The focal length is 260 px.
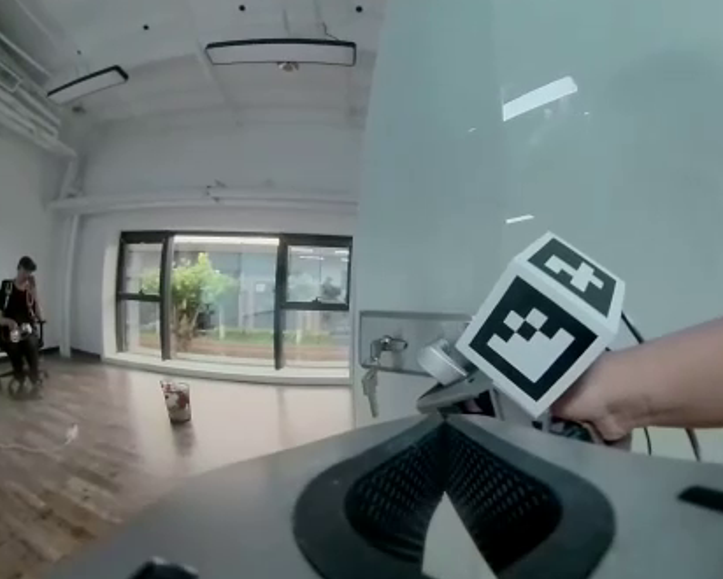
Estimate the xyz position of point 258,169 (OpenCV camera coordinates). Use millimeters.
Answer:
(-1293, -1421, 3106)

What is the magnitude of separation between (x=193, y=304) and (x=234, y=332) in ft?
2.32

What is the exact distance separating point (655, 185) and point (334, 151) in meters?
3.23

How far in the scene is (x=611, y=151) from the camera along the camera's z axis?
1.437 ft

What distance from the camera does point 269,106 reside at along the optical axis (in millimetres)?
2954

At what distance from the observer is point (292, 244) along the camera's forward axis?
3480mm

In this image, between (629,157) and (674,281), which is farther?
(629,157)

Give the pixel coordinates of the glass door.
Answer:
(630,164)

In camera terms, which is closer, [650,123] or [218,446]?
[650,123]

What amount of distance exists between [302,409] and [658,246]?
279.4 cm

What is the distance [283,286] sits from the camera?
11.549 ft

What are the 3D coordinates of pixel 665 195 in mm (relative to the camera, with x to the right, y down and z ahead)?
(651, -215, 314)

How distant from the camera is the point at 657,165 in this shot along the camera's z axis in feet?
1.06

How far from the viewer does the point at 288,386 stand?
3.13 meters

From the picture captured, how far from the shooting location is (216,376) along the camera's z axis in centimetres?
325.6

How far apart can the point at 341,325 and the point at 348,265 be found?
2.528 feet

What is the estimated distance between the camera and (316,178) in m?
3.08

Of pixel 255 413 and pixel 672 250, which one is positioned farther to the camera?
pixel 255 413
